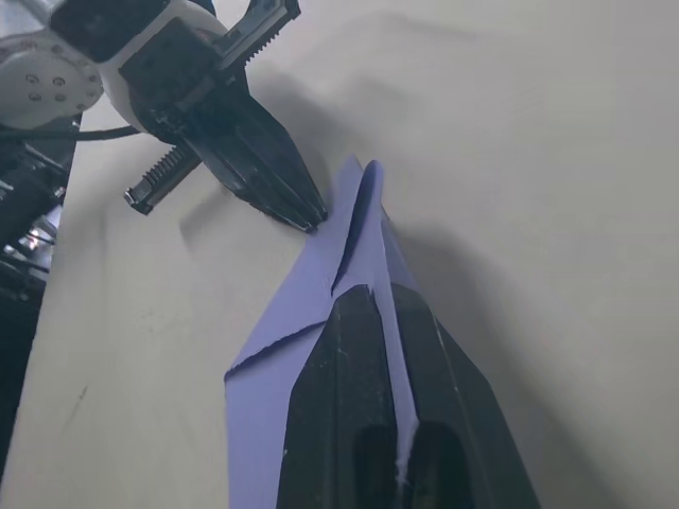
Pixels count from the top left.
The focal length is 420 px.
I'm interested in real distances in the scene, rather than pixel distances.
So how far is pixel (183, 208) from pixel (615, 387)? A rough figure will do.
20cm
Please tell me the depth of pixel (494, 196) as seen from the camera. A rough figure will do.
13cm
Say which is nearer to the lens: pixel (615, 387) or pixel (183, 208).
pixel (615, 387)
